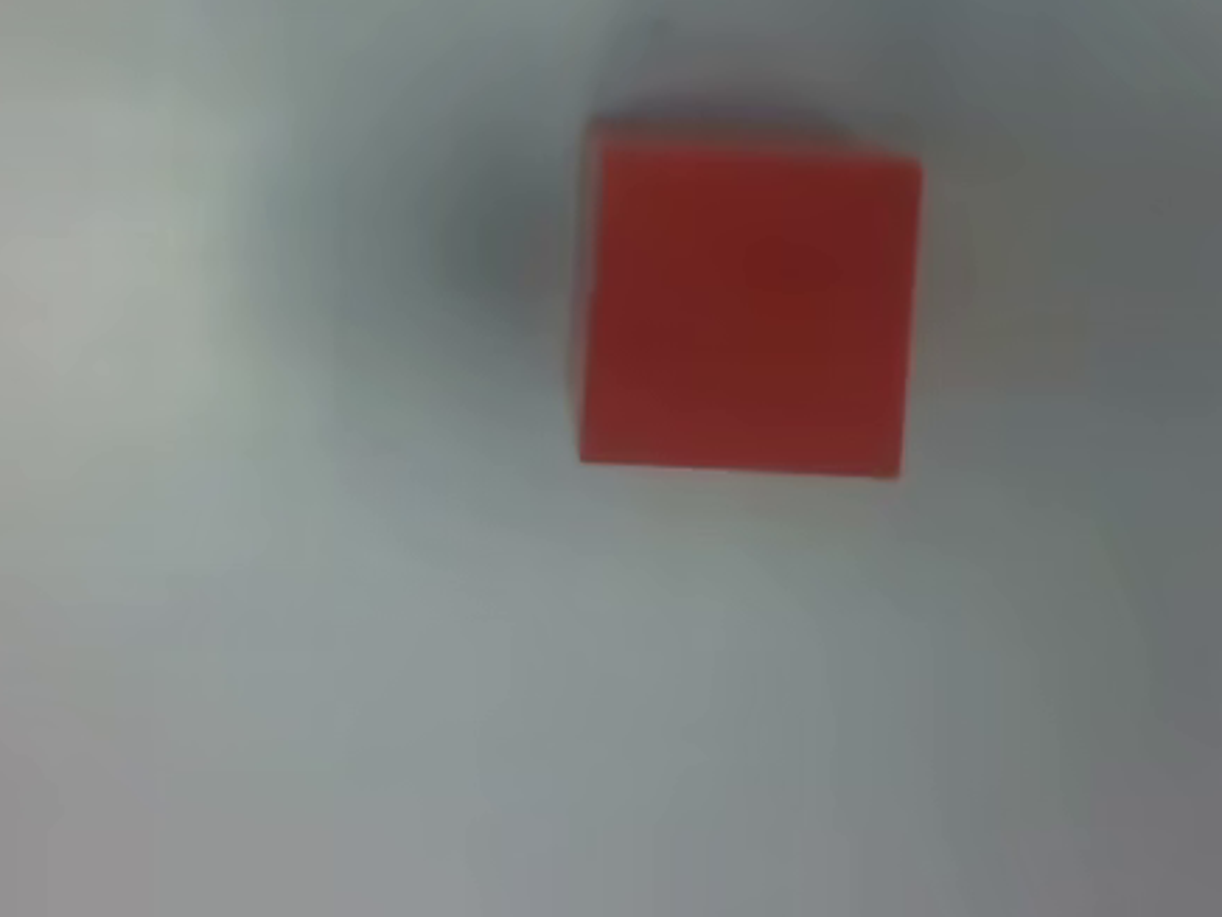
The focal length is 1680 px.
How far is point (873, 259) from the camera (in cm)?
20.0
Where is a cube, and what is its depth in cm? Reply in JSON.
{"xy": [752, 301], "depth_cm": 20.0}
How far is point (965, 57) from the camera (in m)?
0.23
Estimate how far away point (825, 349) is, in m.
0.20
